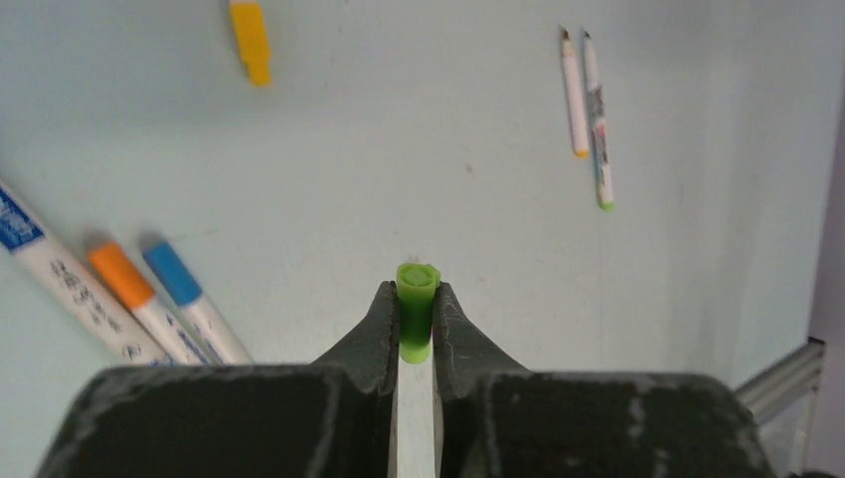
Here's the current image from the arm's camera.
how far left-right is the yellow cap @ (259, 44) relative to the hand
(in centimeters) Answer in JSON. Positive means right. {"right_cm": -7.3}
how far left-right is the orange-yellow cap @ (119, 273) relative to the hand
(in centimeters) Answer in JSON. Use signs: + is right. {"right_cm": -13.2}
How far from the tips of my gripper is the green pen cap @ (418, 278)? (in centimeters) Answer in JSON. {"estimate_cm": 2.2}
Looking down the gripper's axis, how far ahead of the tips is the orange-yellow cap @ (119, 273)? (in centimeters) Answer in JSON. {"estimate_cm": 2.6}
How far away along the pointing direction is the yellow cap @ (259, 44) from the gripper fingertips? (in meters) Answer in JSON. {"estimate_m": 0.112}
